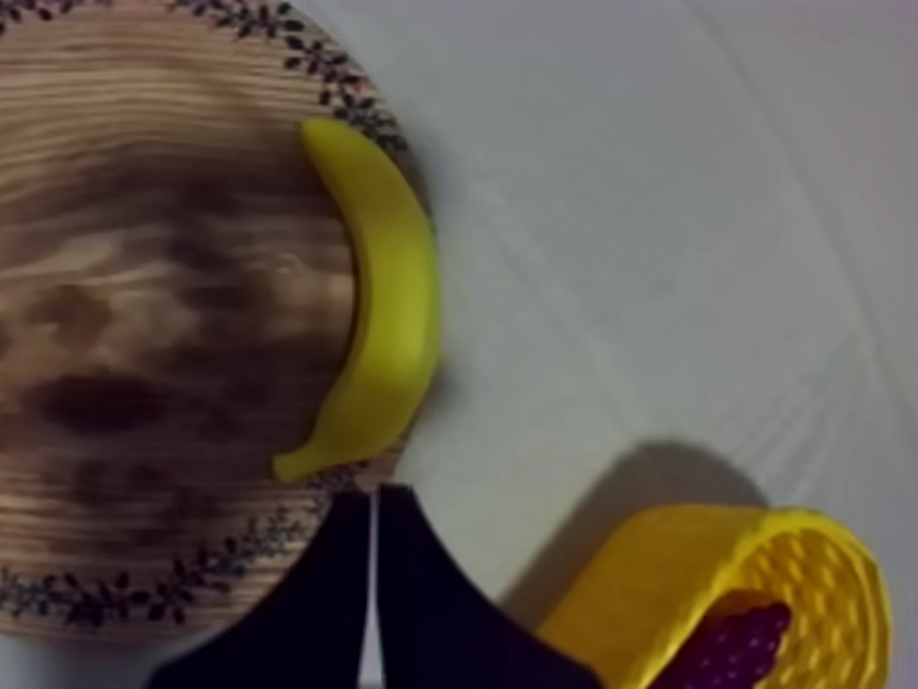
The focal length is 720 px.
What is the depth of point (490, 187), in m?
0.325
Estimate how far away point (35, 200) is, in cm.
26.9
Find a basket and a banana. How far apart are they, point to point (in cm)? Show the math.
Basket: pixel (647, 585), depth ~ 26.2 cm
Banana: pixel (385, 303), depth ~ 27.0 cm
Gap across the image ~ 15.3 cm
Depth gap = 27.0 - 26.2 = 0.8 cm
Total distance = sqrt(gap across the image**2 + depth gap**2) = sqrt(15.3**2 + 0.8**2) = 15.3 cm
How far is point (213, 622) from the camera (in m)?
0.275
